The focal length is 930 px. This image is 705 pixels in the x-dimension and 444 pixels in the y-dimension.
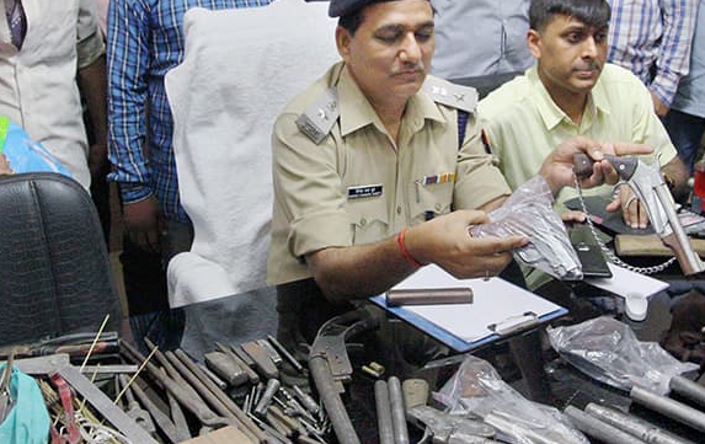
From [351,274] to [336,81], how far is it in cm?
56

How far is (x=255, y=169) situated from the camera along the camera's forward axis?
8.45 ft

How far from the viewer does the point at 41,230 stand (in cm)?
205

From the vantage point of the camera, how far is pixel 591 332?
187 centimetres

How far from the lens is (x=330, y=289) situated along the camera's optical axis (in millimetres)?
2067

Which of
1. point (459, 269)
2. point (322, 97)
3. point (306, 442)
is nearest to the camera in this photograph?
point (306, 442)

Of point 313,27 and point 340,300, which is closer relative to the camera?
point 340,300

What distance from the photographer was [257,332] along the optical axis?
1899 mm

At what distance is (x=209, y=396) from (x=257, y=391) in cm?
9

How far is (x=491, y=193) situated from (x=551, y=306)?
1.75 ft

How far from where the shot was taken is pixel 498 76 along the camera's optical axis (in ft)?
10.6

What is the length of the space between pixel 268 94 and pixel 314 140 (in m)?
0.37

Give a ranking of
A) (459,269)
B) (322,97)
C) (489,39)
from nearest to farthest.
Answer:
(459,269)
(322,97)
(489,39)

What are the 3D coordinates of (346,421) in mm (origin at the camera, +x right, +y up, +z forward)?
(-10, -330, 1559)

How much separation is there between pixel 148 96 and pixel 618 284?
166 cm

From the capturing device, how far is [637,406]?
1672 mm

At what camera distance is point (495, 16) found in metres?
3.64

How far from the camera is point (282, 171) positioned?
7.43 feet

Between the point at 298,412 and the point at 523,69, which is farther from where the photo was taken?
the point at 523,69

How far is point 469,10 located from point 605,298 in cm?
188

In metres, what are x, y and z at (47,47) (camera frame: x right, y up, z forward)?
(-0.95, 0.54, 2.85)

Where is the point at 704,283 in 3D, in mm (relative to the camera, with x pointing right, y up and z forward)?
(826, -143, 2199)

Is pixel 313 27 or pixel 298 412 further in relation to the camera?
pixel 313 27
